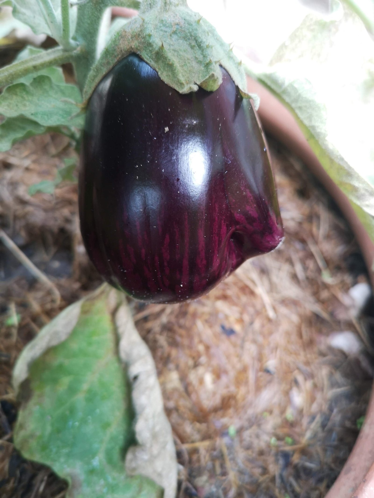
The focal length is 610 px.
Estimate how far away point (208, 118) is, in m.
0.286
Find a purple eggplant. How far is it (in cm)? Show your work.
Position in the image: (173, 184)
Endpoints: (137, 56), (197, 295)
Span in pixels = sqrt((197 - 137)^2 + (295 - 56)^2) = 246 px
Real span ≈ 12.0 cm
Distance from the camera = focal length * real span / span in pixels = 610 * 12.0 / 246 = 29.8 cm
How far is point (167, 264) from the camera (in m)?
0.300
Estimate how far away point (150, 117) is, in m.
0.283
